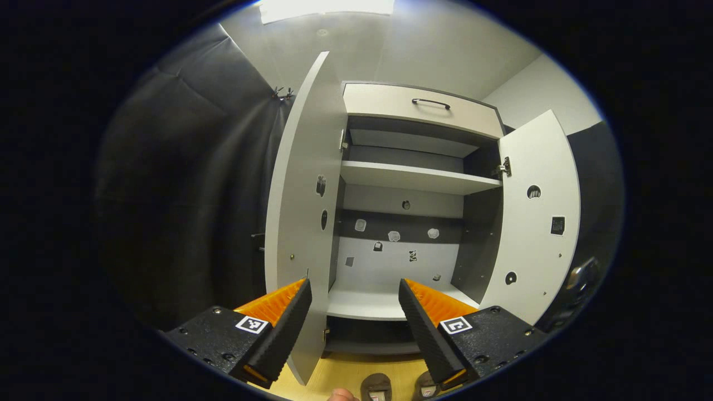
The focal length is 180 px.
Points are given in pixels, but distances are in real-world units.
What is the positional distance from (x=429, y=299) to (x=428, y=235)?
65.6 centimetres

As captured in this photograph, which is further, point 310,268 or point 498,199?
point 498,199

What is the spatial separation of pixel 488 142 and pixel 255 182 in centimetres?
103.6

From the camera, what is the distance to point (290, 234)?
21.2cm

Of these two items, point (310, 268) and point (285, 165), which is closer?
point (285, 165)

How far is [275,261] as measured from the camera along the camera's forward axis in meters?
0.177

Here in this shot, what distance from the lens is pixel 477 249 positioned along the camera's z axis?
550 millimetres

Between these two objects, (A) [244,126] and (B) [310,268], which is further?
(A) [244,126]

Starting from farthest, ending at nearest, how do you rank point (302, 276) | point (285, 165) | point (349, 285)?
point (349, 285) > point (302, 276) > point (285, 165)

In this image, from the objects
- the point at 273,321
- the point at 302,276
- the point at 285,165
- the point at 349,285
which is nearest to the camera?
the point at 273,321

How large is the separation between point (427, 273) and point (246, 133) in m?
1.102

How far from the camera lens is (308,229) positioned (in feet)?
0.915

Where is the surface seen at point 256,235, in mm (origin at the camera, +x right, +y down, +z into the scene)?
(-484, 173, 755)

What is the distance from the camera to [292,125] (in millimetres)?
190

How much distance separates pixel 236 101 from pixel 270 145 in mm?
359

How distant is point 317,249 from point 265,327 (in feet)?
0.903

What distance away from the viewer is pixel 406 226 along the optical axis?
0.709 metres

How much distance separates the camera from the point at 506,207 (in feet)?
1.359

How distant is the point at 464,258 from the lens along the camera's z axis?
62.7cm

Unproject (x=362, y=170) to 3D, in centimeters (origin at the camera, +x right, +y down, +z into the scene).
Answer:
(1.9, -11.5, 51.5)

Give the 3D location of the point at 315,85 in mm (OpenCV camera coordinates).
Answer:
(-63, -204, 208)

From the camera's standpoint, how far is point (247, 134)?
2.193 feet

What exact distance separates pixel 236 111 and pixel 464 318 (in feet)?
3.002
